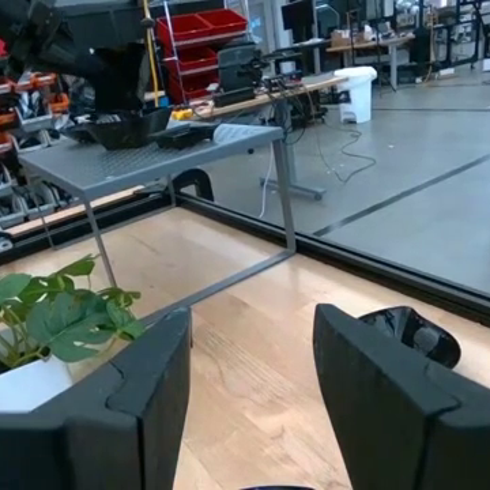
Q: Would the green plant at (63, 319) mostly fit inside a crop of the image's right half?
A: No
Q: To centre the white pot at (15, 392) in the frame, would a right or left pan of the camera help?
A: Left
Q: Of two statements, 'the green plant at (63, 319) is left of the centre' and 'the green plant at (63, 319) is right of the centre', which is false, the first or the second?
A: The second
